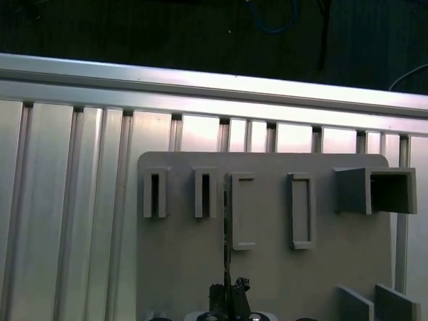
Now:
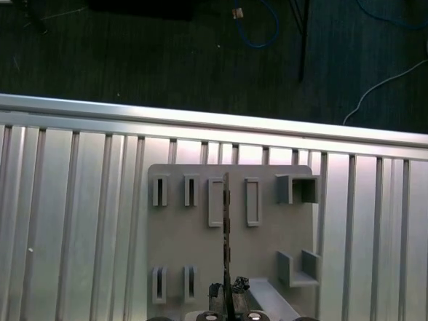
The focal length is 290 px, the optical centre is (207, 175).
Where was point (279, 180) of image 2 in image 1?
[338, 176]
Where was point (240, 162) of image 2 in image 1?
[279, 150]
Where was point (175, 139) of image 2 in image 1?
[180, 114]
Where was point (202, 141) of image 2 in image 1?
[221, 118]
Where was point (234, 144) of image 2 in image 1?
[268, 122]
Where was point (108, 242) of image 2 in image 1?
[77, 272]
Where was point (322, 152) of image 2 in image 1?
[401, 135]
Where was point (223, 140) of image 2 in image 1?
[253, 115]
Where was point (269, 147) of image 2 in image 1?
[322, 127]
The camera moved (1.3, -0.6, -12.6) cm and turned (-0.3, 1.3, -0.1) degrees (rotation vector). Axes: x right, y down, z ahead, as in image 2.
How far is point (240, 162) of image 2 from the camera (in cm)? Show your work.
Same point in image 1: (279, 150)
Lens distortion: small
Corrected for the turn = (279, 150) rotated by (0.3, -1.3, 0.1) degrees = (272, 149)
Parallax in x = 272 − 240 = 32 px
Pixels from centre = 272 − 207 = 65 px
Depth = (focal length × move right − pixels from centre × move ahead) / parallax = (290 × 1.3 − 65 × (-12.6)) / 32 = (377 − (-819)) / 32 = 1196 / 32 = 37.4 cm
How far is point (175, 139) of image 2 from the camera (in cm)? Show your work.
Same point in image 1: (180, 114)
Lens distortion: small
Corrected for the turn = (180, 114) rotated by (0.3, -1.3, 0.1) degrees = (173, 112)
Parallax in y = 112 − 139 = -27 px
Pixels from centre = 112 − 175 = -63 px
Depth = (focal length × move down − pixels from centre × move ahead) / parallax = (290 × (-0.6) − (-63) × (-12.6)) / (-27) = (-174 − 793.8) / (-27) = -967.8 / (-27) = 35.8 cm
